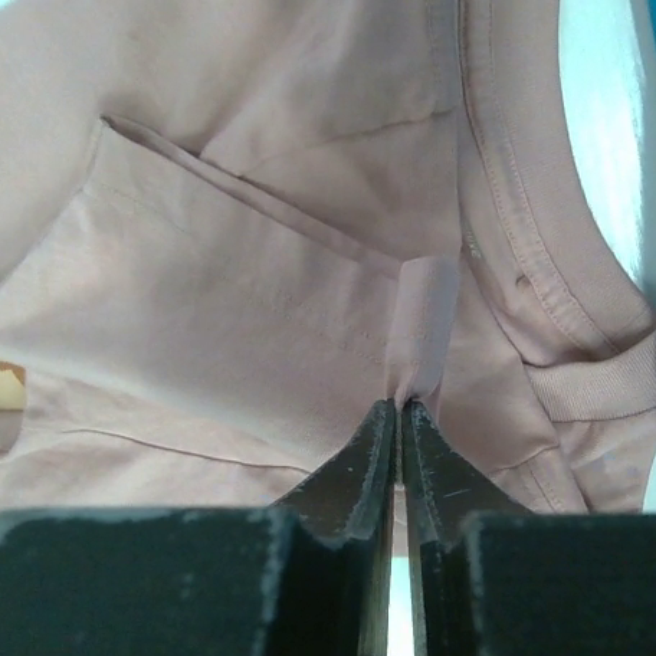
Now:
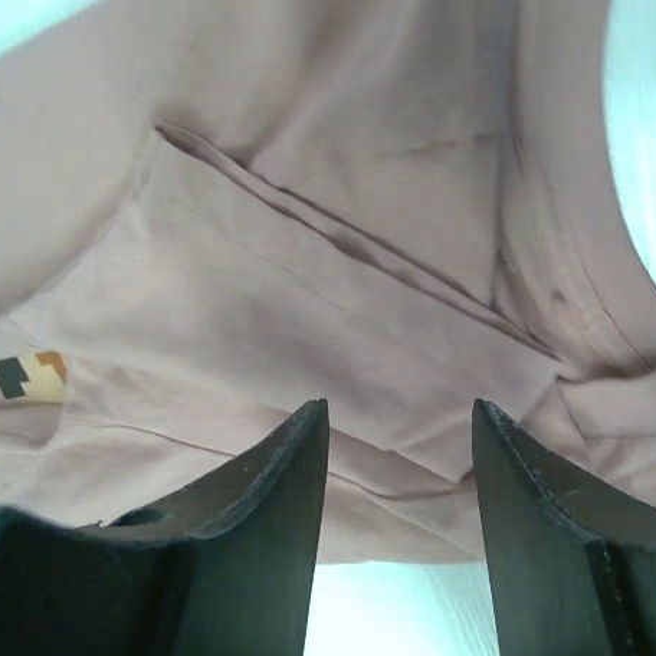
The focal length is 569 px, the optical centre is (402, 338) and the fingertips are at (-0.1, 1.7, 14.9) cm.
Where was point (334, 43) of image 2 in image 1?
[282, 24]
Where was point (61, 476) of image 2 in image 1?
[28, 485]
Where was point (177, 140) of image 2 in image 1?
[124, 130]
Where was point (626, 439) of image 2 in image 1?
[597, 422]
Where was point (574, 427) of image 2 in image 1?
[543, 413]
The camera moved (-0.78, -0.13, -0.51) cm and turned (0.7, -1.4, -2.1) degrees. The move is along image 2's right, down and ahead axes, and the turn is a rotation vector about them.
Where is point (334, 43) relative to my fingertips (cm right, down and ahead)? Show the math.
Same point in image 1: (282, 24)
Lens distortion: small
Corrected for the turn = (282, 24) rotated by (-0.7, 1.4, 2.1) degrees = (308, 31)
Parallax in x = 308 - 334 = -26 px
Pixels from centre = 308 - 402 = -94 px
Depth = (focal length × move right - pixels from centre × move ahead) / parallax = (569 × (-0.78) - (-94) × (-0.51)) / (-26) = (-443.82 - 47.94) / (-26) = -491.76 / (-26) = 18.9 cm
Right of the camera = (x - centre x) × depth / focal length = (334 - 402) × 18.9 / 569 = -2.3 cm
Down from the camera = (y - centre y) × depth / focal length = (43 - 338) × 18.9 / 569 = -9.8 cm
Offset = (right, down, depth) - fingertips = (-2.3, -9.8, 18.9) - (-0.1, 1.7, 14.9) = (-2.2, -11.5, 4.0) cm
Between the fingers? no
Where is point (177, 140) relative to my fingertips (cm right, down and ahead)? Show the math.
Same point in image 1: (124, 130)
Lens distortion: small
Corrected for the turn = (124, 130) rotated by (-0.7, 1.4, 2.1) degrees = (150, 131)
Parallax in x = 150 - 177 = -27 px
Pixels from centre = 150 - 402 = -252 px
Depth = (focal length × move right - pixels from centre × move ahead) / parallax = (569 × (-0.78) - (-252) × (-0.51)) / (-27) = (-443.82 - 128.52) / (-27) = -572.34 / (-27) = 21.2 cm
Right of the camera = (x - centre x) × depth / focal length = (177 - 402) × 21.2 / 569 = -8.4 cm
Down from the camera = (y - centre y) × depth / focal length = (140 - 338) × 21.2 / 569 = -7.4 cm
Offset = (right, down, depth) - fingertips = (-8.4, -7.4, 21.2) - (-0.1, 1.7, 14.9) = (-8.3, -9.1, 6.3) cm
Between the fingers? no
